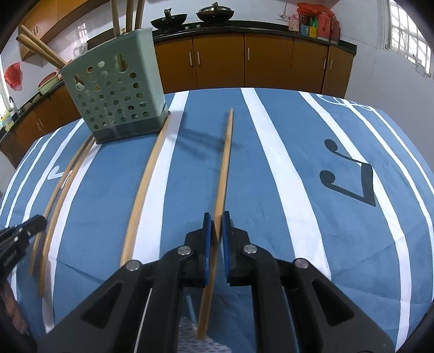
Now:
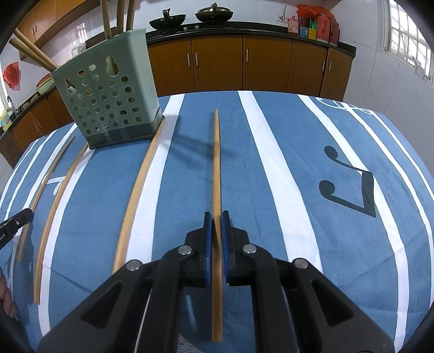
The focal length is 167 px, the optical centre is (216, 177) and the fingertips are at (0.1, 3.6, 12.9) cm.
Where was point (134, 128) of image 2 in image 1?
[142, 122]
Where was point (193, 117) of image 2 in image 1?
[198, 112]
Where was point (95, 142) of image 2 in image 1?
[102, 137]
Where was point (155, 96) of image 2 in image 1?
[162, 92]
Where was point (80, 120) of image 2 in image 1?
[88, 115]
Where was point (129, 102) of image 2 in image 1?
[137, 97]
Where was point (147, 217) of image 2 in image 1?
[156, 205]
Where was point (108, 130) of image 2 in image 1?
[116, 125]
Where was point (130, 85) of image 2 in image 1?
[138, 81]
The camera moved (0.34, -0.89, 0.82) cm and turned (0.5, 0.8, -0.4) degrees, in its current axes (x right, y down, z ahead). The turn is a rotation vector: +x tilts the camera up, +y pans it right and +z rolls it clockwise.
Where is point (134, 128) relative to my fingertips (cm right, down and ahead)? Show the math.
Same point in image 1: (142, 122)
Lens distortion: too large to triangulate
Estimated depth ~ 19.4 cm
Right of the camera ~ -10.6 cm
Down from the camera ~ -6.4 cm
From the fingertips = (right, down, depth) - fingertips = (-10.6, -6.4, 19.4) - (0.1, 3.6, 12.9) = (-10.7, -10.0, 6.5) cm
If I closed now, would that point be between the fingertips? no
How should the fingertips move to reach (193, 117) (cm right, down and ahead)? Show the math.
Same point in image 1: (198, 112)
Lens distortion: small
With the camera's turn undone = (198, 112) rotated by (-0.5, -0.8, 0.4) degrees = (196, 113)
Shift in y = 113 - 117 = -4 px, too small to triangulate
Estimated depth ~ 23.6 cm
Right of the camera ~ -3.4 cm
Down from the camera ~ -8.9 cm
From the fingertips = (right, down, depth) - fingertips = (-3.4, -8.9, 23.6) - (0.1, 3.6, 12.9) = (-3.5, -12.5, 10.7) cm
If I closed now, would that point be between the fingertips? no
